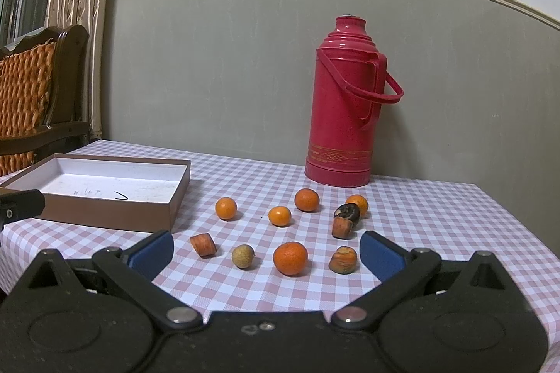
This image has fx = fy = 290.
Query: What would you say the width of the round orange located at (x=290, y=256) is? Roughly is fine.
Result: ~4 centimetres.
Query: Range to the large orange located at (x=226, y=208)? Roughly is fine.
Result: ~42 centimetres.
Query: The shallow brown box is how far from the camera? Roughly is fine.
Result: ~48 centimetres.
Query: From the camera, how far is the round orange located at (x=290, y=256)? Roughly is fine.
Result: ~30 centimetres.
